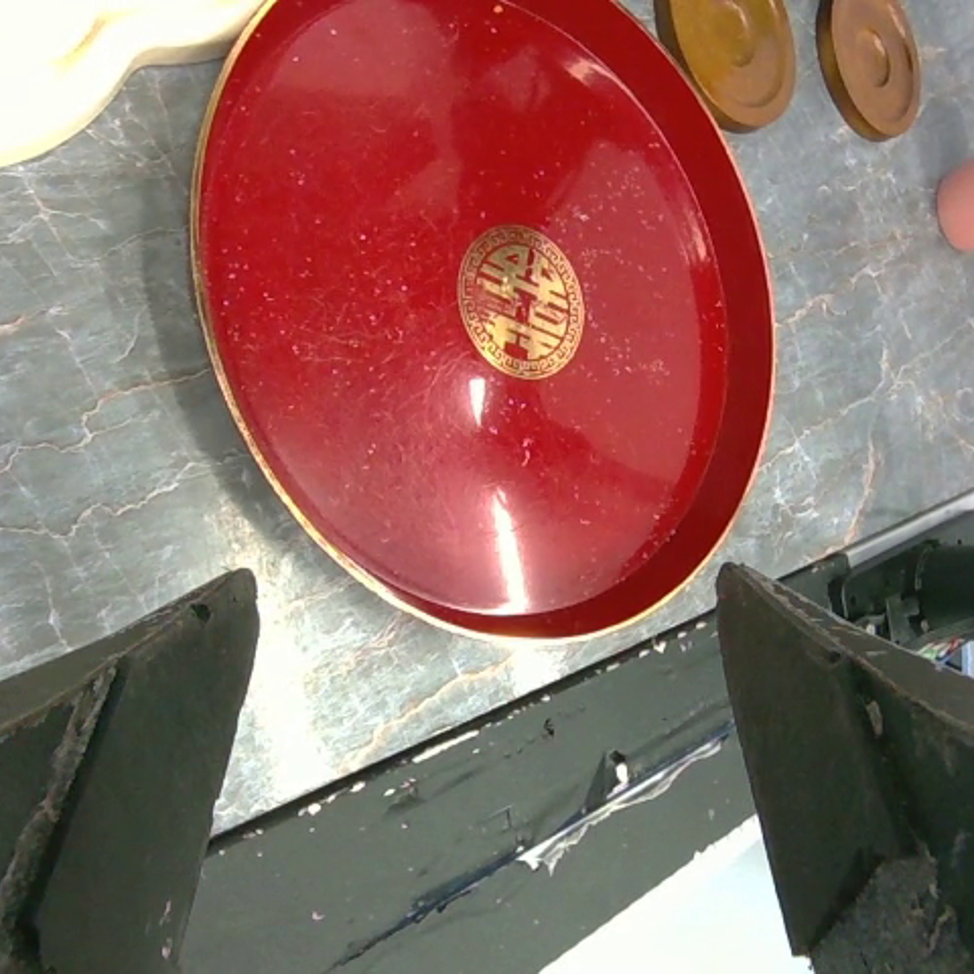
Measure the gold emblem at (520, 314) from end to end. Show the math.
Real size ≈ 6.9 cm
Endpoints: (520, 226), (520, 376)
Size in the image = 376 - 226 = 150 px
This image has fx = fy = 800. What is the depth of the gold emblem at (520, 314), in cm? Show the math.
Distance from the camera = focal length × real size / size in the image = 800 × 6.9 / 150 = 36.8 cm
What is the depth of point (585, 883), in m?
0.365
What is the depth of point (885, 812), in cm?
8.7
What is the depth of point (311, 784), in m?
0.299
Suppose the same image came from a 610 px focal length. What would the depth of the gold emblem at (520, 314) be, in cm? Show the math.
Distance from the camera = focal length × real size / size in the image = 610 × 6.9 / 150 = 28.1 cm
